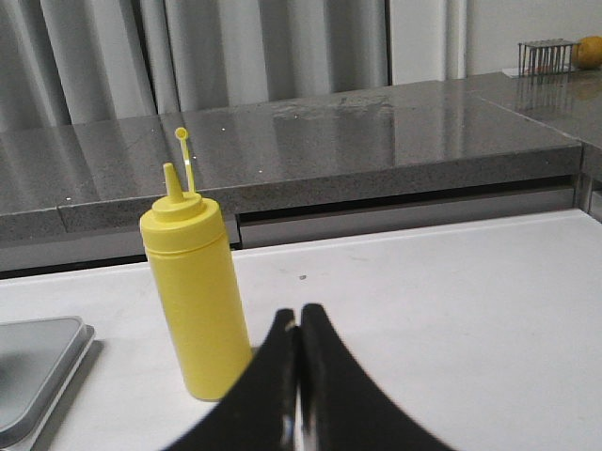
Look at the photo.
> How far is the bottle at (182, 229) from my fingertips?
22.8 cm
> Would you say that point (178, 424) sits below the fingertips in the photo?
yes
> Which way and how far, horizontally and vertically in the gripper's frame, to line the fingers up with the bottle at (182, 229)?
left: 8.6 cm / down: 5.4 cm
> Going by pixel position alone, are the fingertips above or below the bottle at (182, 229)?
below
